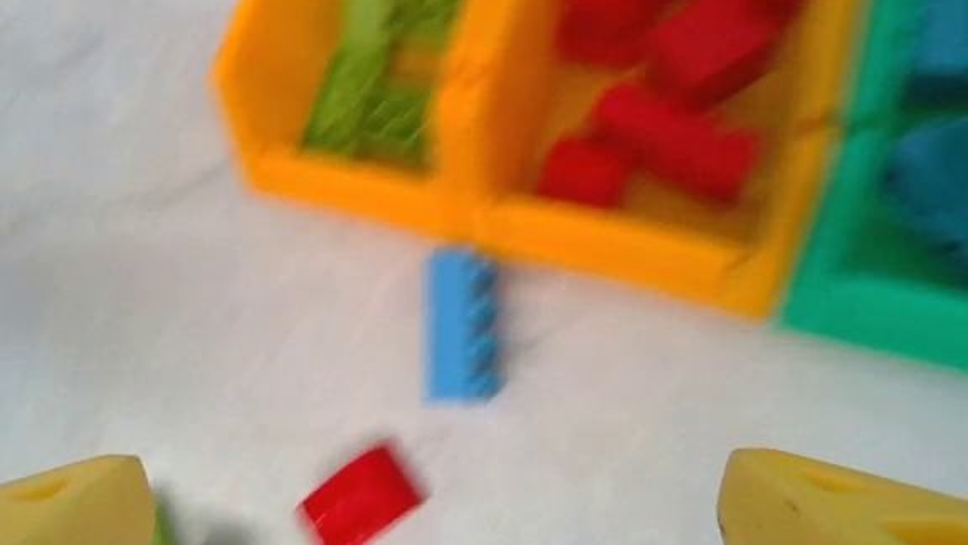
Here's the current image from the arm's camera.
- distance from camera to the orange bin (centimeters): 25.8
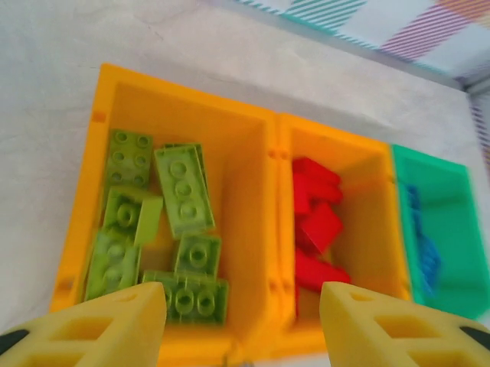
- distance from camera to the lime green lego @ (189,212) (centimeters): 21.9
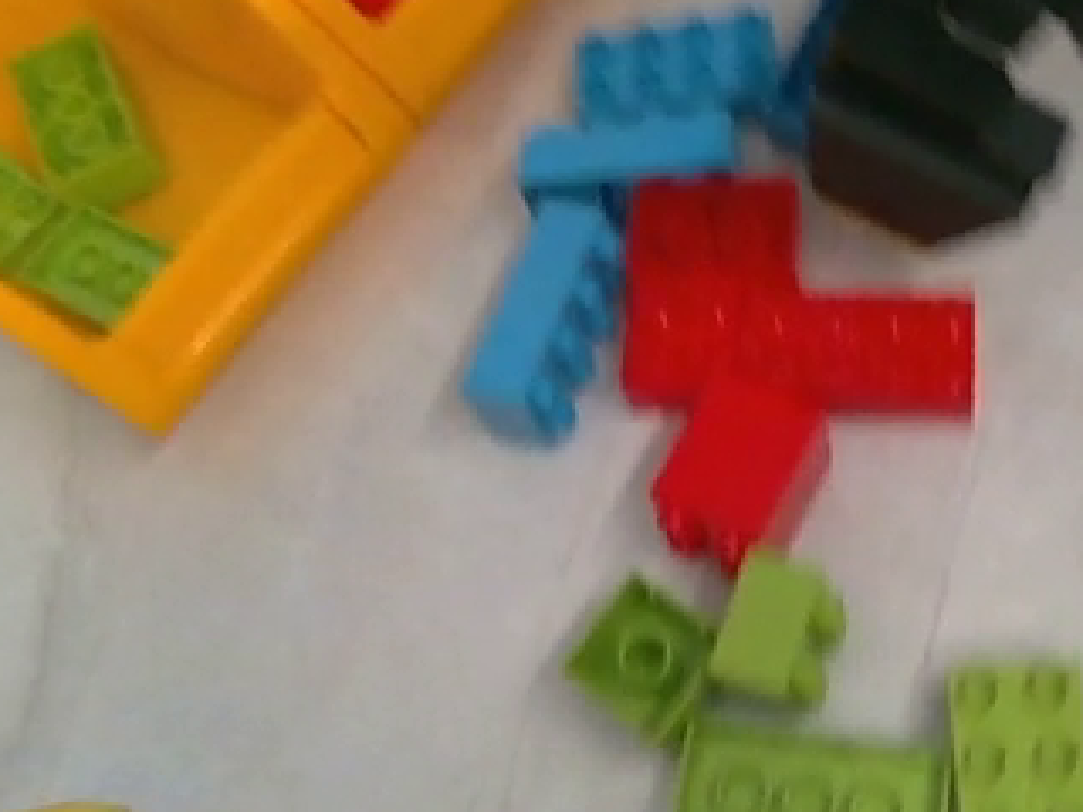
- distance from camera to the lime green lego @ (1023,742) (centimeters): 30.4
